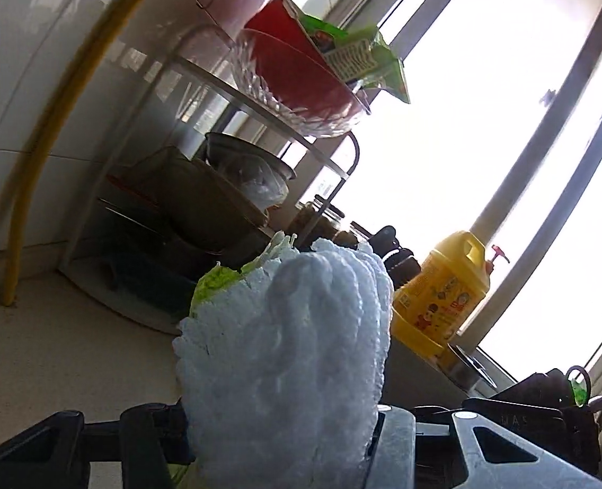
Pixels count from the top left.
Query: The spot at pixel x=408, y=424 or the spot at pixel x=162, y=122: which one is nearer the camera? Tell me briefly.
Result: Looks like the spot at pixel x=408, y=424.
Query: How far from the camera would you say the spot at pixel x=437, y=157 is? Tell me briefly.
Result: About 31 inches from the camera.
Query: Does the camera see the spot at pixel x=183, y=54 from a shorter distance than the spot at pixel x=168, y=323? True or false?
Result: true
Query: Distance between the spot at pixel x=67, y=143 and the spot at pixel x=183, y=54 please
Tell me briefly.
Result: About 7 inches, straight-line.
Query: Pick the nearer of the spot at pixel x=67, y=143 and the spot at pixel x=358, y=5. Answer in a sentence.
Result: It's the spot at pixel x=67, y=143.
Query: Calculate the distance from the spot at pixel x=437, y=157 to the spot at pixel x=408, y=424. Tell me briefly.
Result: Around 31 inches.
